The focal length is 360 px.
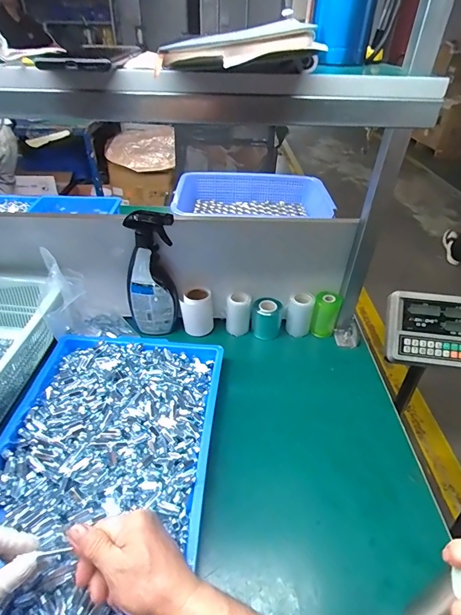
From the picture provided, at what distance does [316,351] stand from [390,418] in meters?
0.182

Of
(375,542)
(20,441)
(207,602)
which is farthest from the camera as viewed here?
(20,441)

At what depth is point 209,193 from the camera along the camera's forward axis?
94.3cm

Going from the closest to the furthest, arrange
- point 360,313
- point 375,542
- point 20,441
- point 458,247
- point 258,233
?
point 375,542 → point 20,441 → point 258,233 → point 360,313 → point 458,247

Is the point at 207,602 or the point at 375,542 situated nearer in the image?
the point at 207,602

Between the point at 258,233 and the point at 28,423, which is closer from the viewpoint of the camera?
the point at 28,423

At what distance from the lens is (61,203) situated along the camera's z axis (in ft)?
3.632

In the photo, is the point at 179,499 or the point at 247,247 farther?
the point at 247,247

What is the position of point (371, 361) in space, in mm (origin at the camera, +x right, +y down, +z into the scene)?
(266, 102, 680)

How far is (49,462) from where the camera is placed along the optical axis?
0.489 m

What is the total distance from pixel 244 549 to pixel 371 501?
182mm

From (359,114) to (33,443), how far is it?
0.589 metres

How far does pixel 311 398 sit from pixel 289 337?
0.452ft

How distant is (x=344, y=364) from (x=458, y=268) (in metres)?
2.119

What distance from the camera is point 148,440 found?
501 millimetres

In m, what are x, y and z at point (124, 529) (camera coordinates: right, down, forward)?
(-0.102, 0.215, 0.349)

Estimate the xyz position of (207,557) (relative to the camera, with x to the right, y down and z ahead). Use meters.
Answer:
(-0.027, 0.297, 0.429)

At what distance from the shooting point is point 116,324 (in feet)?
2.407

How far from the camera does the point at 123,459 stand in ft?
1.592

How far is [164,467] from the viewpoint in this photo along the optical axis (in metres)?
0.470

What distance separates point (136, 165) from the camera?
7.753 ft

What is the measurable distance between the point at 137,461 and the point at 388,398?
1.368 ft

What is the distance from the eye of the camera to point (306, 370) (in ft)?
2.250
